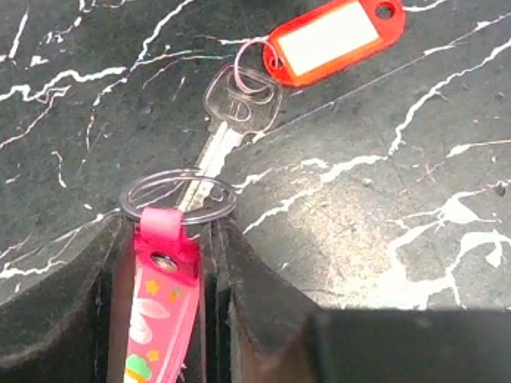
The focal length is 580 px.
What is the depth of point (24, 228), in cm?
19.7
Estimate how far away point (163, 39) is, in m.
0.202
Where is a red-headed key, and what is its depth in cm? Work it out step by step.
Pixel: (362, 22)
Endpoints: (266, 69), (402, 4)
Span in the image = sqrt((402 - 266)^2 + (69 - 4)^2) = 151 px
Real span: about 4.9 cm
Depth = focal length * real span / span in the image = 580 * 4.9 / 151 = 18.8 cm
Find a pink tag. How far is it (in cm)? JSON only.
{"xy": [167, 284], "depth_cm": 15.4}
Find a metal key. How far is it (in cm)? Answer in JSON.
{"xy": [239, 114], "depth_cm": 19.3}
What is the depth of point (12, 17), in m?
0.212
